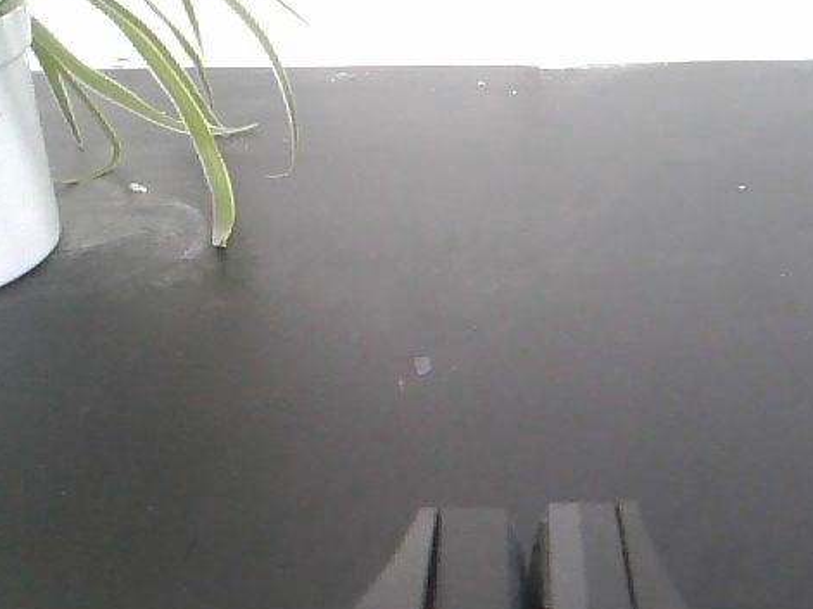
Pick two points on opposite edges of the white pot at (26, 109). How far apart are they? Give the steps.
Actual size ≈ 13.4 cm
Edges: (26, 12), (26, 271)
Size in pixels = 271 - 12 = 259 px
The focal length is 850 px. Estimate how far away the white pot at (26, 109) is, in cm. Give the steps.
Depth = focal length × actual size / size in pixels = 850 × 13.4 / 259 = 44.0 cm
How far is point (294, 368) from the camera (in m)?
0.40
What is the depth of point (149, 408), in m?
0.37
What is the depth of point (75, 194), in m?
0.56
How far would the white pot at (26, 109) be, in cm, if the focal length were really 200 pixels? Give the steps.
Depth = focal length × actual size / size in pixels = 200 × 13.4 / 259 = 10.3 cm
